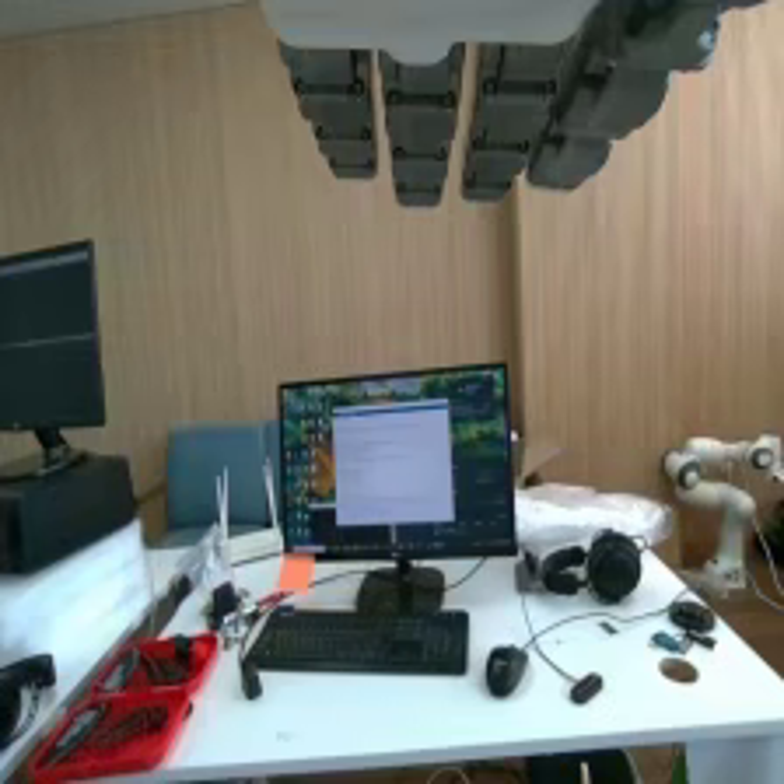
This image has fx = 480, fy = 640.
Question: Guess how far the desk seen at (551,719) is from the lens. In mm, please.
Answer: Approx. 765 mm

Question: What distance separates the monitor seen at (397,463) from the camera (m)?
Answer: Approx. 1.104 m

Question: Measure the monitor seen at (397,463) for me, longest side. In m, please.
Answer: Approx. 0.549 m

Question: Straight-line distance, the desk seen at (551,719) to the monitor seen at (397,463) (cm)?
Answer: Approx. 50.0 cm

